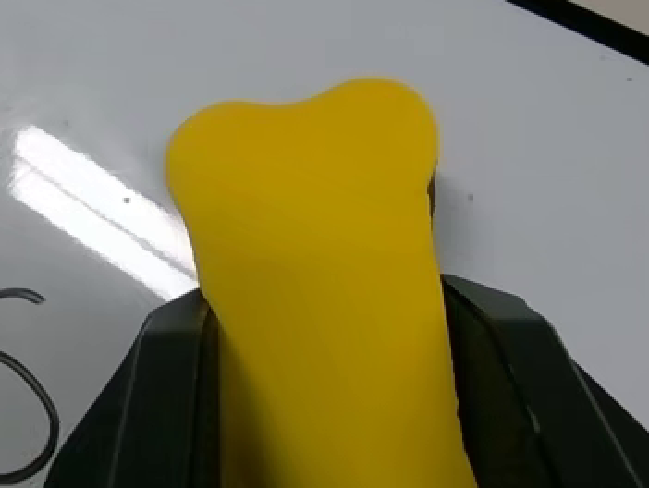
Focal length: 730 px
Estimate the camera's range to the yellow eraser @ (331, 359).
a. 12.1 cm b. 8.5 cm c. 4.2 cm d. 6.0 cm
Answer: b.
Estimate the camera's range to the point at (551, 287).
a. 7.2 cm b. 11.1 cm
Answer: b.
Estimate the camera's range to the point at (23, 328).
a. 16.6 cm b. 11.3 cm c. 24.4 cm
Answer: b.
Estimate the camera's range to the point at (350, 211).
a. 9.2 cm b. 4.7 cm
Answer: a.
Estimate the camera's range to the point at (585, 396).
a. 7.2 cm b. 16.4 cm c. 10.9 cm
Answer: a.
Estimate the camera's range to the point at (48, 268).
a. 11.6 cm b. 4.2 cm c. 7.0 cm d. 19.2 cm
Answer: a.
